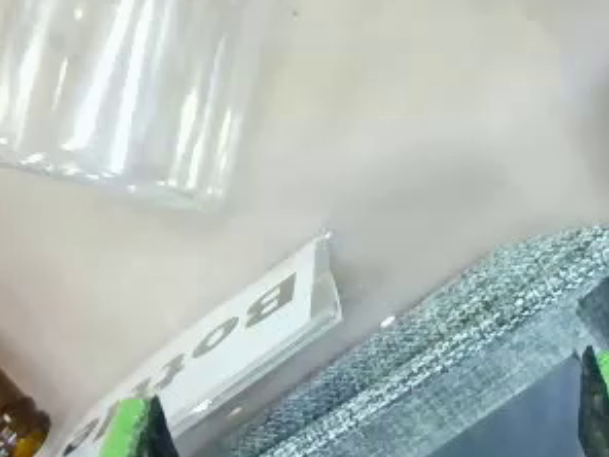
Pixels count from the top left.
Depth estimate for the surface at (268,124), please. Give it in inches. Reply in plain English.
Maybe 10.2 inches.
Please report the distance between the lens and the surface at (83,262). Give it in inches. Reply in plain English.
Maybe 10.7 inches.
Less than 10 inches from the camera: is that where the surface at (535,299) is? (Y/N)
Y
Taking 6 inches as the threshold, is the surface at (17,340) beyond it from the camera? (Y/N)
Y
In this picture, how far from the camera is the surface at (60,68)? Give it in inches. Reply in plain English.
It's about 11.0 inches away.
